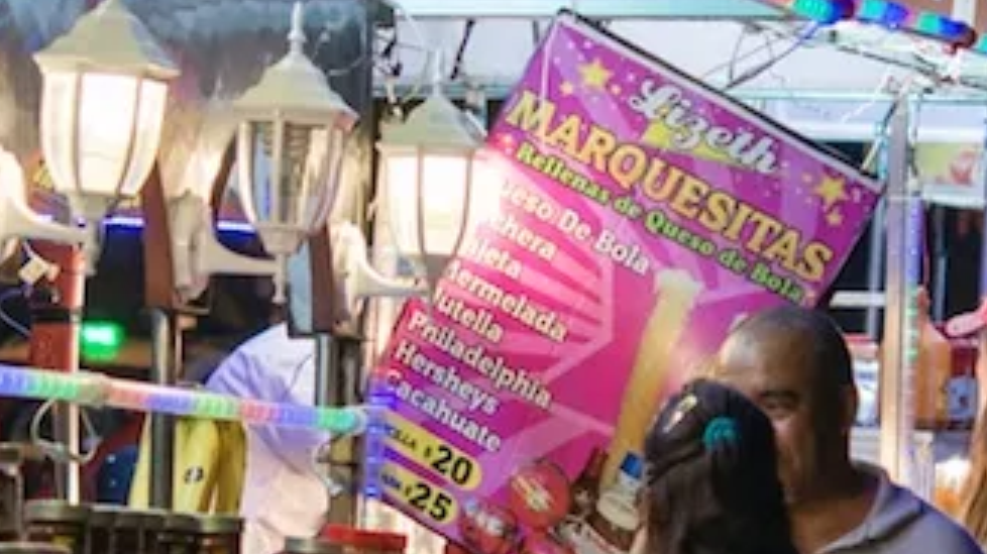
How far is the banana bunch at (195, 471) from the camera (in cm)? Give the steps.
Opposite edges: (133, 472), (245, 471)
Physical size ≈ 24.3 cm
Size in the image = √((245 − 133)² + (472 − 471)²) = 112 px
Focal length ≈ 3470 px
Distance from the camera = focal length × physical size ÷ size in the image = 3470 × 24.3 ÷ 112 = 752.9 cm
